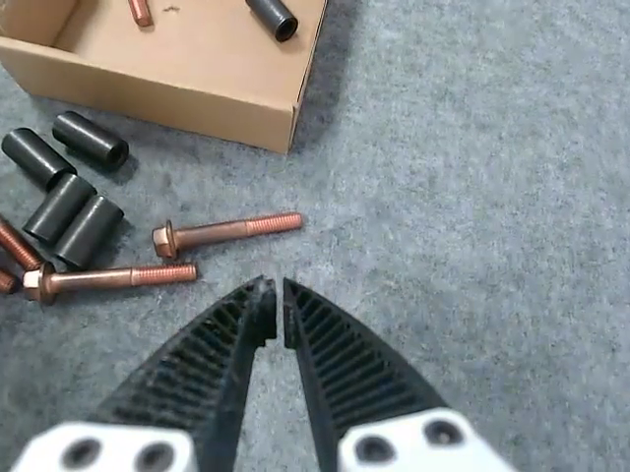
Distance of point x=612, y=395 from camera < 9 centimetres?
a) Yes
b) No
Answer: b
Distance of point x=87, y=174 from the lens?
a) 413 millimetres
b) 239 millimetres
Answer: b
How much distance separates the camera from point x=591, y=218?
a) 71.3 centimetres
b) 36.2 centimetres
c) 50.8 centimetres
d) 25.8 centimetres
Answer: d
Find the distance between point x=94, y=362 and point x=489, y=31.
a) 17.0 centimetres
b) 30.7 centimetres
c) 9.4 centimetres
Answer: b
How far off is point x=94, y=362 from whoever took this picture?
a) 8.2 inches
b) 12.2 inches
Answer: a
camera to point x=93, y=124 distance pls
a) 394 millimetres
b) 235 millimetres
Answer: b
